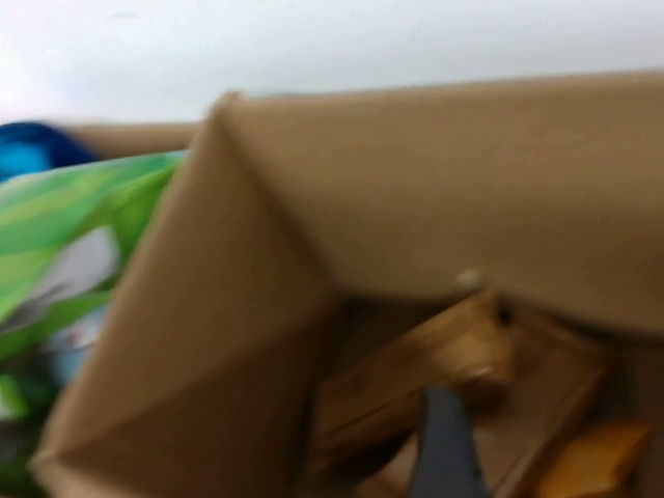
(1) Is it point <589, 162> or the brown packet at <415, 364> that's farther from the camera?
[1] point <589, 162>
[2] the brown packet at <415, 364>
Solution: [2] the brown packet at <415, 364>
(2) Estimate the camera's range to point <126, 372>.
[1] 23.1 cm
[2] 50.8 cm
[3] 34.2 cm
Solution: [1] 23.1 cm
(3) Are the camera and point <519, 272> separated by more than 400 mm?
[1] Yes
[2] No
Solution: [2] No
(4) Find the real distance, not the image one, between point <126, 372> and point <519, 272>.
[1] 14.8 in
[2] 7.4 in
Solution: [2] 7.4 in
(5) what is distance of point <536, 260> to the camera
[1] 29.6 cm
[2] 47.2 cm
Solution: [1] 29.6 cm
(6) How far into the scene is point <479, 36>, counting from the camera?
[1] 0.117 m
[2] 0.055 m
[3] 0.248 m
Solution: [3] 0.248 m
